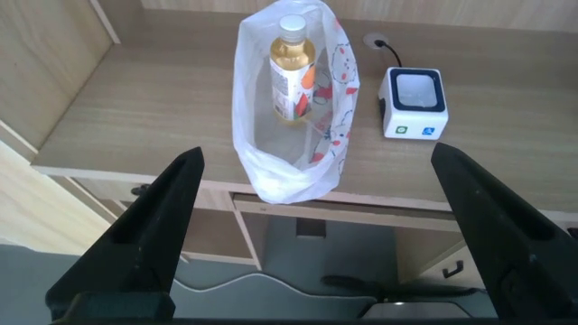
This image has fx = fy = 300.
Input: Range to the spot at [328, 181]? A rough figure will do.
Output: The camera is separated from the spot at [328, 181] by 41 cm.
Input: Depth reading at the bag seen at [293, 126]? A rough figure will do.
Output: The scene depth at the bag seen at [293, 126] is 50 cm.
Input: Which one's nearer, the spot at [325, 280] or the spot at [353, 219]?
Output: Checking the spot at [325, 280] against the spot at [353, 219], the one with less depth is the spot at [353, 219].
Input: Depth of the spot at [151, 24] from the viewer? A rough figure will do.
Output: Measured from the camera, the spot at [151, 24] is 66 cm away.
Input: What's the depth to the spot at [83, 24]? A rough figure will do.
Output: The distance between the camera and the spot at [83, 24] comes out to 55 cm.
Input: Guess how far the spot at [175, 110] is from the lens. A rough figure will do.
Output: The z-distance from the camera to the spot at [175, 110] is 52 cm.
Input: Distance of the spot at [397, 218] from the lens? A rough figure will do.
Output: The camera is separated from the spot at [397, 218] by 52 cm.
